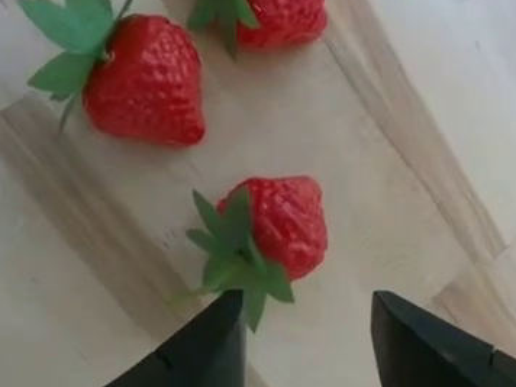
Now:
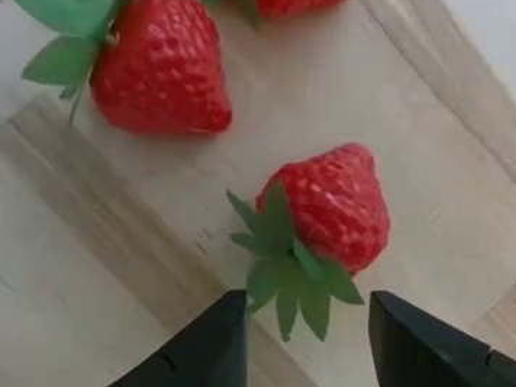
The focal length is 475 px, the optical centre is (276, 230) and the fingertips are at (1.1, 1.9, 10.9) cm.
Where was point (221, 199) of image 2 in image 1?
[187, 201]
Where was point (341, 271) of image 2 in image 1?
[282, 275]
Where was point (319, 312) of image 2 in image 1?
[257, 308]
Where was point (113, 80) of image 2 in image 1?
[105, 93]
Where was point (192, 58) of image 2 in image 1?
[177, 83]
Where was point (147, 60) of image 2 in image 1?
[137, 80]
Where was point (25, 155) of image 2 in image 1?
[11, 145]
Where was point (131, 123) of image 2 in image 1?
[116, 131]
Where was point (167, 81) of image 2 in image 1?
[153, 100]
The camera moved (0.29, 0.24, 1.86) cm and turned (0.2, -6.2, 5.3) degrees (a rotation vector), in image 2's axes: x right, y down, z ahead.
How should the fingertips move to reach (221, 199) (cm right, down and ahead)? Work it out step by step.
Match in image 1: (187, 201)
Lens distortion: small
Without the rotation = (187, 201) rotated by (-0.2, 6.2, -5.3) degrees = (237, 209)
Parallax in x = 237 - 221 = 16 px
Pixels from centre = 237 - 276 = -39 px
Depth = (focal length × move right - pixels from centre × move ahead) / parallax = (475 × 0.29 - (-39) × 1.86) / 16 = (137.75 - (-72.54)) / 16 = 210.29 / 16 = 13.1 cm
Right of the camera = (x - centre x) × depth / focal length = (221 - 276) × 13.1 / 475 = -1.5 cm
Down from the camera = (y - centre y) × depth / focal length = (199 - 230) × 13.1 / 475 = -0.9 cm
Offset = (right, down, depth) - fingertips = (-1.5, -0.9, 13.1) - (1.1, 1.9, 10.9) = (-2.6, -2.8, 2.2) cm
Between the fingers? no
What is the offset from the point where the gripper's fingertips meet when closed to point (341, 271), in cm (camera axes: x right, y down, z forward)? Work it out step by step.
Match in image 1: (282, 275)
Lens distortion: small
Without the rotation = (282, 275) rotated by (-0.2, 6.2, -5.3) degrees = (338, 274)
Parallax in x = 338 - 341 = -3 px, too small to triangulate
Depth by eye ≈ 12.0 cm
Right of the camera = (x - centre x) × depth / focal length = (341 - 276) × 12.0 / 475 = 1.6 cm
Down from the camera = (y - centre y) × depth / focal length = (271 - 230) × 12.0 / 475 = 1.0 cm
Offset = (right, down, depth) - fingertips = (1.6, 1.0, 12.0) - (1.1, 1.9, 10.9) = (0.5, -0.9, 1.1) cm
Between the fingers? maybe
